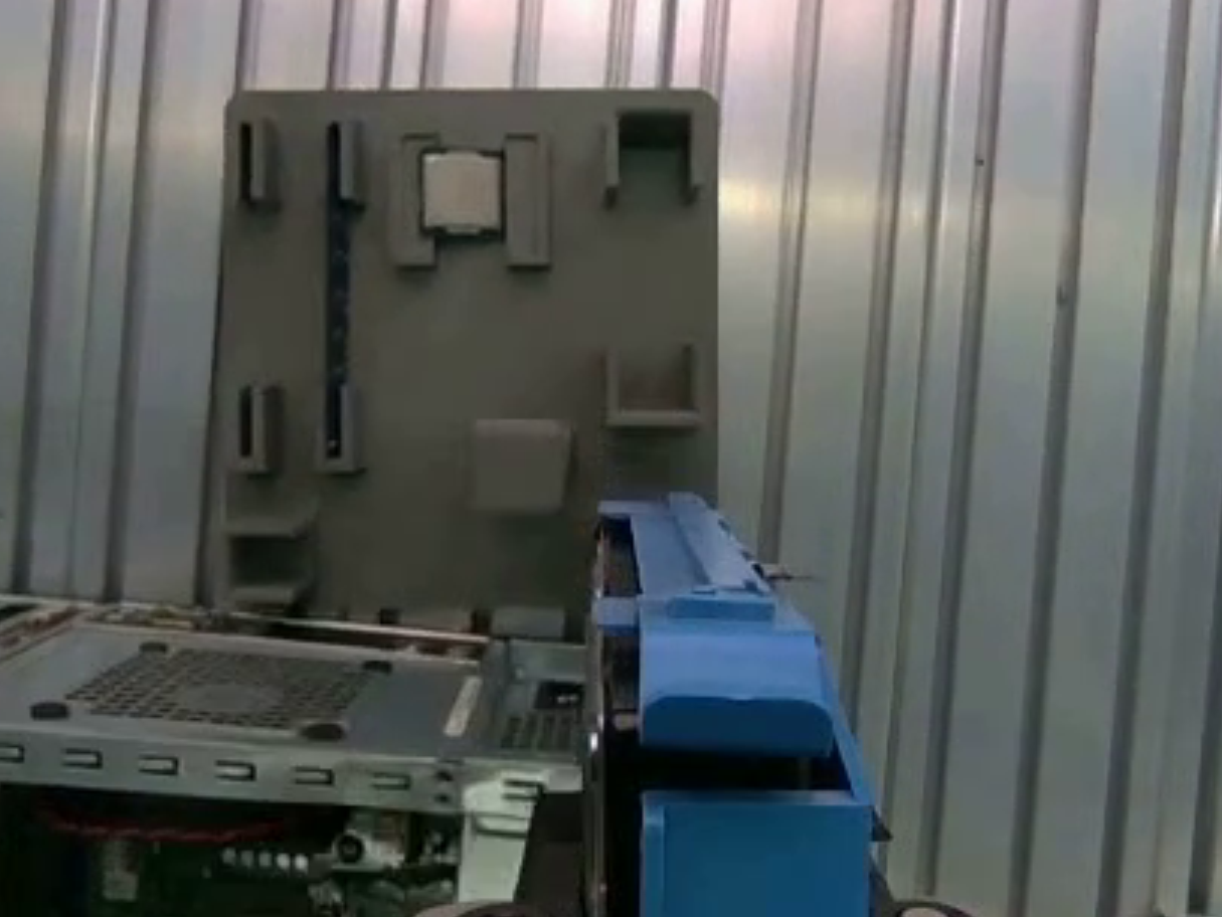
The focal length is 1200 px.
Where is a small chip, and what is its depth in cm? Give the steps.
Pixel: (457, 191)
Edges: (460, 152), (460, 236)
Size in pixels = 236 − 152 = 84 px
True size ≈ 3.5 cm
Distance from the camera = focal length × true size / size in pixels = 1200 × 3.5 / 84 = 50.0 cm
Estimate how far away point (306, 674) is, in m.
0.420
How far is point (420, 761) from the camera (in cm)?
33.9
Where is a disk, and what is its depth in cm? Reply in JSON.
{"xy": [710, 734], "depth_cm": 11.2}
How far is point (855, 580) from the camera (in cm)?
51.4
